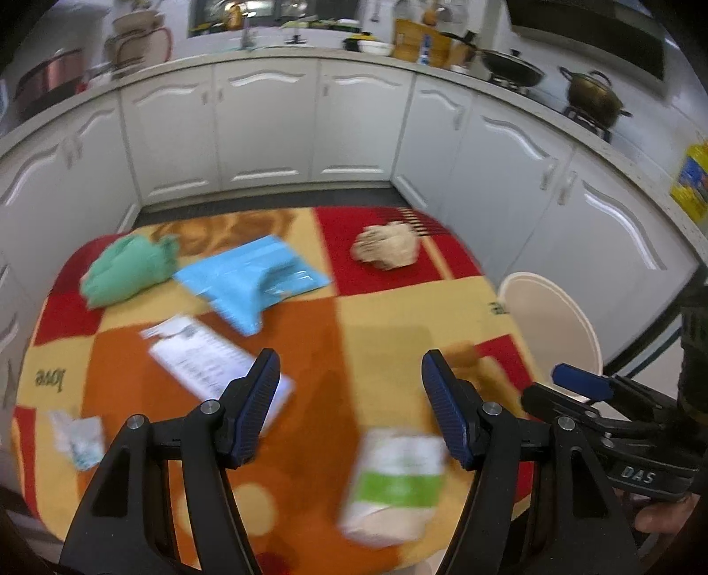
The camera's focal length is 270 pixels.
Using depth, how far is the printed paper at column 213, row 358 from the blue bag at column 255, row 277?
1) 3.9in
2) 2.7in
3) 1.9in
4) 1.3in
2) 2.7in
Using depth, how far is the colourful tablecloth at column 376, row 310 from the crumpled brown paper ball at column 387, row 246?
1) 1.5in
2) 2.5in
2) 2.5in
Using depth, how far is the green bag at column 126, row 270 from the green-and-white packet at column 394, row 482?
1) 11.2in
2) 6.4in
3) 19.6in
1) 11.2in
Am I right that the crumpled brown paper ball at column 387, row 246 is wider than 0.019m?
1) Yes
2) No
1) Yes
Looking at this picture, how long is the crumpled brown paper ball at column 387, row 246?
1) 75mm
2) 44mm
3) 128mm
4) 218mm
1) 75mm
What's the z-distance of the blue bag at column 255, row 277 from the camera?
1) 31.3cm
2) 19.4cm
2) 19.4cm
